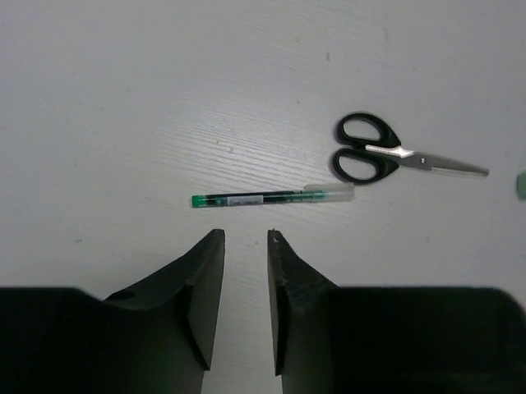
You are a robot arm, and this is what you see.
Input: What's nearer the fingertips, the thin pen at 271,198 or the scissors at 369,156?
Output: The thin pen
